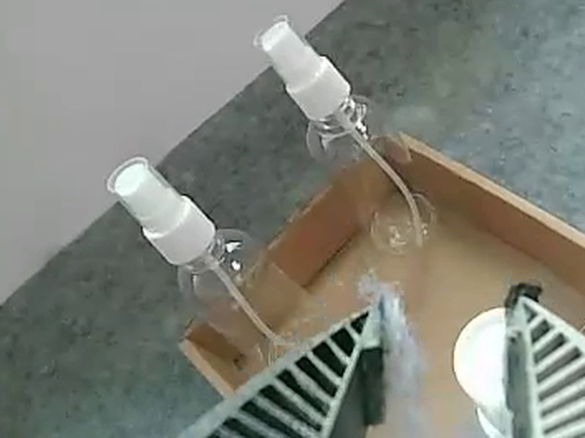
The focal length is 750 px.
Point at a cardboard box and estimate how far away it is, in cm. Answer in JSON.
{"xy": [496, 241], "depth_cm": 38.3}
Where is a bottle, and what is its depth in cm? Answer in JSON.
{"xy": [231, 282], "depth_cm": 31.7}
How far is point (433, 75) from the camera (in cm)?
46.5
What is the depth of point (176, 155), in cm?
50.0
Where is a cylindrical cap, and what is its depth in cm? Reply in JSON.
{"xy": [179, 229], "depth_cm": 28.6}
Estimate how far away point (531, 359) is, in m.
0.112
